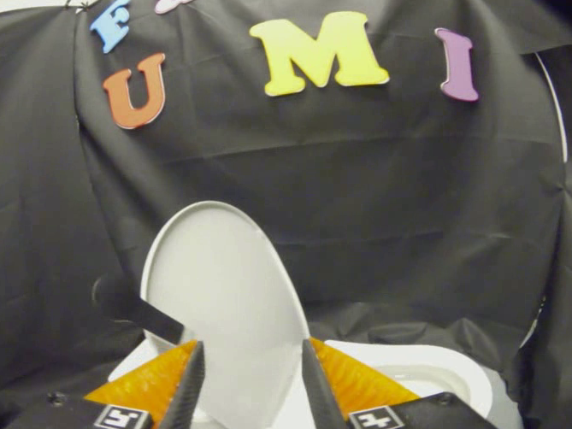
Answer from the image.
camera-to-pixel 117,325 distance (m): 1.048
pixel 397,284 depth beyond pixel 430,353 (m): 0.553
depth at pixel 267,144 (m): 0.912
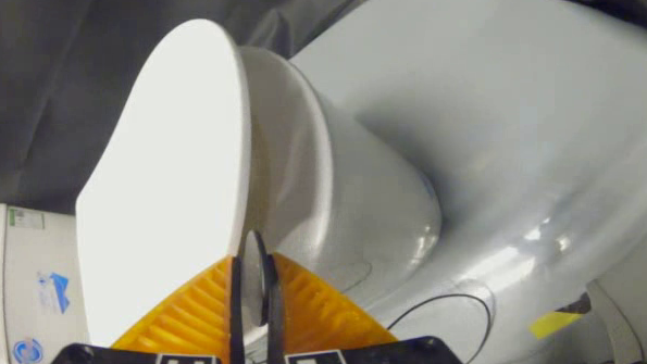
camera-to-pixel 495,5 distance (m): 0.547
pixel 30,192 depth beyond pixel 113,62 (m): 0.171
depth at pixel 448,122 (m): 0.570
